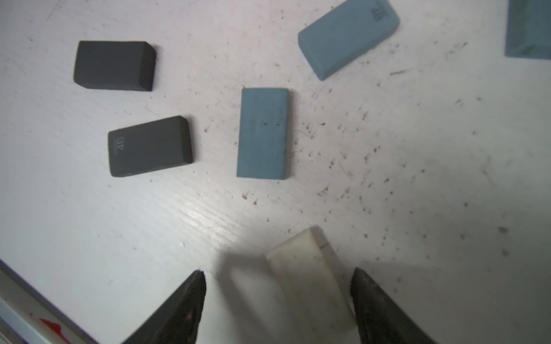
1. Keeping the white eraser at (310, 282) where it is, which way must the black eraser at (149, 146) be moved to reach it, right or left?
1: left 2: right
2
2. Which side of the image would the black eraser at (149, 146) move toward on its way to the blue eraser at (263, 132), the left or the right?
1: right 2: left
1
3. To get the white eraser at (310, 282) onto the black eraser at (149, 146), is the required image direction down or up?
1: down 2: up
2
